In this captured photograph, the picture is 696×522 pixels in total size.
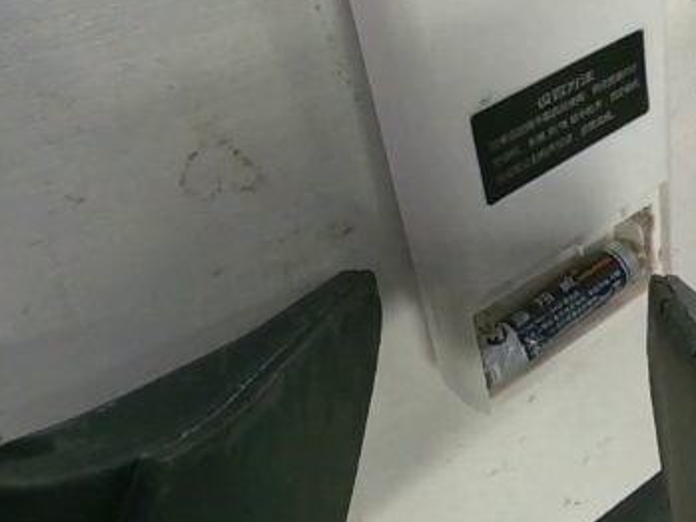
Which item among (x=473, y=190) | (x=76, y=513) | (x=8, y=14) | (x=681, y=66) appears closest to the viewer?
(x=76, y=513)

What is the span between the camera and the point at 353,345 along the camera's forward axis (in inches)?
5.41

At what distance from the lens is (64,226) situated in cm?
12.5

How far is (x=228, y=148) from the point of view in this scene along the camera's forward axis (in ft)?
0.43

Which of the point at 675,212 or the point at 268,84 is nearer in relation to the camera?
the point at 268,84

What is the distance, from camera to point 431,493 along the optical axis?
19.4 centimetres

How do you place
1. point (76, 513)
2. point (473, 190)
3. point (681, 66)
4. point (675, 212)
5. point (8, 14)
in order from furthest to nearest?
point (675, 212) > point (681, 66) > point (473, 190) > point (8, 14) > point (76, 513)

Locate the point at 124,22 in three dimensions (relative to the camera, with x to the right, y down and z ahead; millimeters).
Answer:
(-28, -31, 116)

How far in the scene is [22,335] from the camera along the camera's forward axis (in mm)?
130

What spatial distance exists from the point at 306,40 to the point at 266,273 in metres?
0.04

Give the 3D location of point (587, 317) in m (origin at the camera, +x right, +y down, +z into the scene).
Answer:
(0.049, 0.012, 0.172)

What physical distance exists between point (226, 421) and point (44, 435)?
1.6 cm

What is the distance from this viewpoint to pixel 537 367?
0.17 meters

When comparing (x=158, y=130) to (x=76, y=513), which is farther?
(x=158, y=130)

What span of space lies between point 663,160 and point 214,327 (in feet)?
0.28

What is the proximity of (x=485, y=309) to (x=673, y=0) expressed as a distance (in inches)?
2.95

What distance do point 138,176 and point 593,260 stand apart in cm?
9.1

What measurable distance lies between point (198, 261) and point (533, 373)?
0.229 ft

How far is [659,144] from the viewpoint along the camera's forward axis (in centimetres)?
15.3

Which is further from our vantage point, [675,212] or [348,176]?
[675,212]

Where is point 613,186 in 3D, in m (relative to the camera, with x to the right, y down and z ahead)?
(0.048, -0.013, 0.151)

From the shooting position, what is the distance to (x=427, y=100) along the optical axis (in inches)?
4.86

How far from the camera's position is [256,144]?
134 mm
